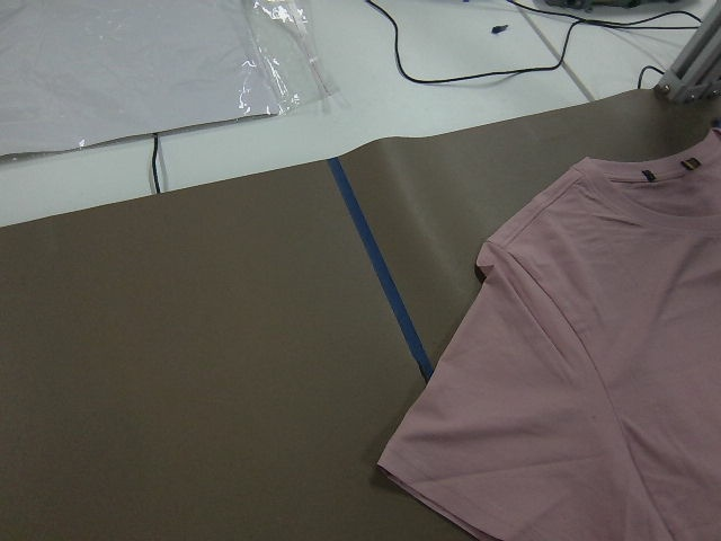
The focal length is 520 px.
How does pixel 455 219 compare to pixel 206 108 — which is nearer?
pixel 455 219

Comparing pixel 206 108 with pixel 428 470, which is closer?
pixel 428 470

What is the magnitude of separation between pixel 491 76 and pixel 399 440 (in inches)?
21.36

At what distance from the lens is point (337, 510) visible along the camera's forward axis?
0.328m

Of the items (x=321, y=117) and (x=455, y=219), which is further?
(x=321, y=117)

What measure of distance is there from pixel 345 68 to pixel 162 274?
41.4 cm

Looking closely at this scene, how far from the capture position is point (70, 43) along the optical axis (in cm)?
64.6

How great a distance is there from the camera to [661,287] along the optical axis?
0.433 metres

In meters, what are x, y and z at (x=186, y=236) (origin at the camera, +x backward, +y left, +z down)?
(-0.415, 0.138, -0.030)

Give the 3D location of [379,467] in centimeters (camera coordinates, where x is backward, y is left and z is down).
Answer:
(-34.3, -1.2, 12.7)

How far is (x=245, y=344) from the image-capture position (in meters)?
0.376

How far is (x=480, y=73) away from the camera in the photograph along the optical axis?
27.92 inches

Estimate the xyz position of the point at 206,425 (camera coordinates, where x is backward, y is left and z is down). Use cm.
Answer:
(-34.6, 10.2, 10.0)

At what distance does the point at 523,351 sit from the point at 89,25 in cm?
65.8

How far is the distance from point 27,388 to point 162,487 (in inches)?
4.53

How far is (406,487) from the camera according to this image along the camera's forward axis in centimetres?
33.8

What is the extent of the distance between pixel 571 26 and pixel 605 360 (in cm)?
59.8

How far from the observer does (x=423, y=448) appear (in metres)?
0.351

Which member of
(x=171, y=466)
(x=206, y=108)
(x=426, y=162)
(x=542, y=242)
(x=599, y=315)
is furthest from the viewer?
(x=206, y=108)

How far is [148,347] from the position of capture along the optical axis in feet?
1.207

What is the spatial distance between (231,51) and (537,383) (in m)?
0.552

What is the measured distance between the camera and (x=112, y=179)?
1.829 ft

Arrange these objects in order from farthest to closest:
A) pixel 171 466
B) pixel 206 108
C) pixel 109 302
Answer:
pixel 206 108, pixel 109 302, pixel 171 466
